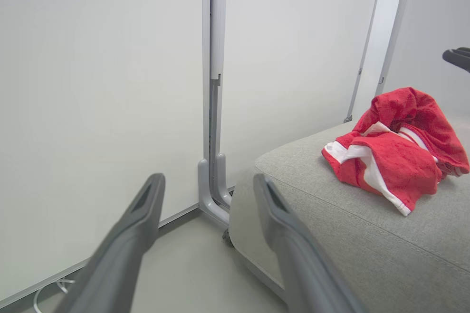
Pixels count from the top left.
[INFO] the clothing at x=392, y=147 width (centimetres): 18
[INFO] the clothing at x=392, y=147 depth (centimetres): 35
[INFO] the grey post at x=212, y=119 distance from lens (centimetres): 75
[INFO] true distance the clothing at x=392, y=147 to the grey post at x=212, y=119 (centimetres): 50
